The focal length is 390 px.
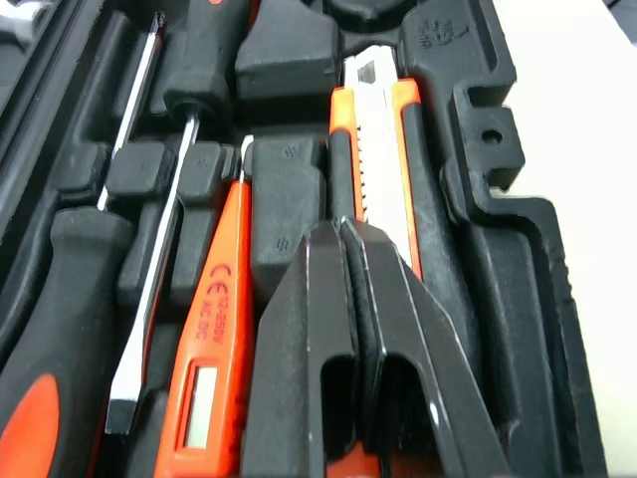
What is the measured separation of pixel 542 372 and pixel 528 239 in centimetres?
3.2

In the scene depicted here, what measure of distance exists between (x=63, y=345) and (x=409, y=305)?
0.281ft

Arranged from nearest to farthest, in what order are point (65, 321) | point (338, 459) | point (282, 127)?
1. point (338, 459)
2. point (65, 321)
3. point (282, 127)

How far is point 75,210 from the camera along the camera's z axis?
0.383ft

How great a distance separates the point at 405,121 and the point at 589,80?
8.6cm

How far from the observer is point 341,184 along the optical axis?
0.348 feet

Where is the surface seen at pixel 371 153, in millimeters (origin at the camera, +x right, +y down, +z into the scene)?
(15, -24, 110)

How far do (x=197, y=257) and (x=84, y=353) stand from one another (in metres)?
0.036

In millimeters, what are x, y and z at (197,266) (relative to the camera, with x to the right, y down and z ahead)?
(-32, 7, 102)

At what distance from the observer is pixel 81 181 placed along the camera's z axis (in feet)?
0.408

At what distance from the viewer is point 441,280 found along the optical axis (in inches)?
3.81

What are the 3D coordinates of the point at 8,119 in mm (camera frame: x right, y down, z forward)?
(-112, -43, 139)

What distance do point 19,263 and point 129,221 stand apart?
0.110 ft

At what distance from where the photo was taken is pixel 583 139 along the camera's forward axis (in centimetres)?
13.3

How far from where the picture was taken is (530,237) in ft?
0.313

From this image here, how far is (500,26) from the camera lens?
5.17 inches

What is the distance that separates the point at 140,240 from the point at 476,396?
0.317 feet

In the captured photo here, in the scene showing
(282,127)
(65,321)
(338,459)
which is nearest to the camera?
(338,459)

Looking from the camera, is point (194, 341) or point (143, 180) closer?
point (194, 341)

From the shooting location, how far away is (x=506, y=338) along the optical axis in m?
0.087

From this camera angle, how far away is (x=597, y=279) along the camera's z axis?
0.108 metres

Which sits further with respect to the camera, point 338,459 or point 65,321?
point 65,321
